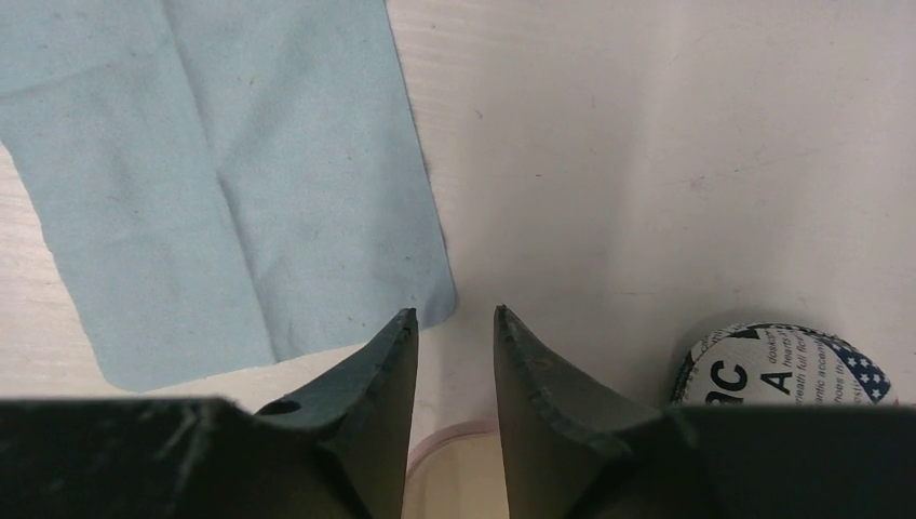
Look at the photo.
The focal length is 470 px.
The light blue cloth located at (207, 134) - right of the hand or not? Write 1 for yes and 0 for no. 0
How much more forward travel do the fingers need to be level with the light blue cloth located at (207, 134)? approx. 49 millimetres
